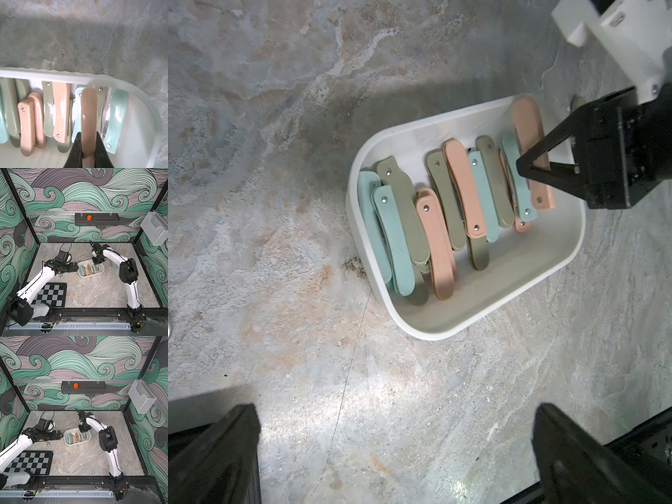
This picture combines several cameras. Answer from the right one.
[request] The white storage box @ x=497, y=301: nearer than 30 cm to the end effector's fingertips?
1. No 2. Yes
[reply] 2
